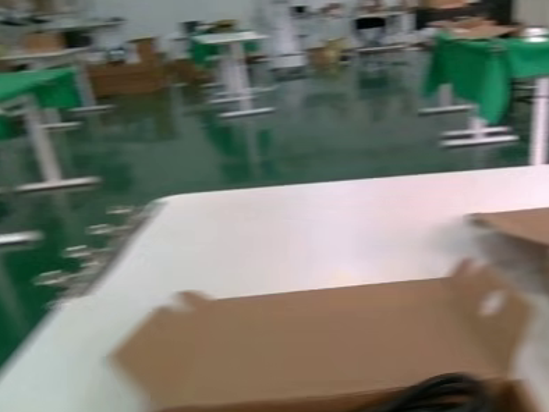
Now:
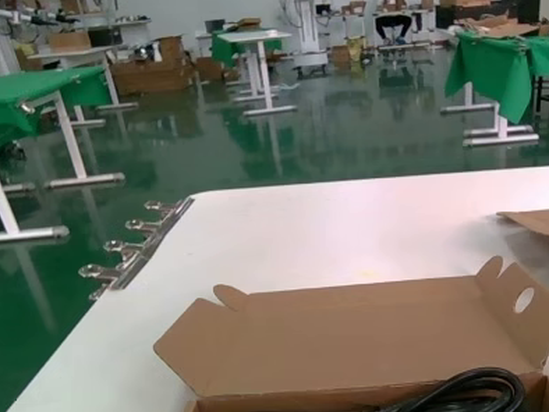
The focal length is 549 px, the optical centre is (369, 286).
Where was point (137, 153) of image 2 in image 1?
[113, 156]
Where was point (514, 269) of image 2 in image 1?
[485, 271]
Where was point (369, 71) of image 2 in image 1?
[348, 73]
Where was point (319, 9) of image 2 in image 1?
[296, 10]
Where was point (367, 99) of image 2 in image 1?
[345, 101]
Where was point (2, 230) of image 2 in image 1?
out of view
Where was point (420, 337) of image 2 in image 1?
[388, 342]
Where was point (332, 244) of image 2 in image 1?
[302, 247]
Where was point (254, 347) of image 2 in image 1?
[218, 354]
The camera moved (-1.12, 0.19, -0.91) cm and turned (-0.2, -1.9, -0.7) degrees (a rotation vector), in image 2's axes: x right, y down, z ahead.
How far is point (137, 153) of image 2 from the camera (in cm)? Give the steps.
Match in image 1: (113, 156)
Lens distortion: small
Corrected for the turn = (113, 156) rotated by (0.2, 1.9, 0.7) degrees = (136, 153)
Shift in x = 136 - 137 = -1 px, too small to triangulate
Estimated depth: about 389.5 cm
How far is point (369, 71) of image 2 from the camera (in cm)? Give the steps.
Match in image 1: (348, 73)
Lens distortion: small
Corrected for the turn = (348, 73) rotated by (0.2, 1.9, 0.7) degrees = (369, 71)
Shift in x = 369 - 369 = 0 px, too small to triangulate
Estimated depth: about 587.4 cm
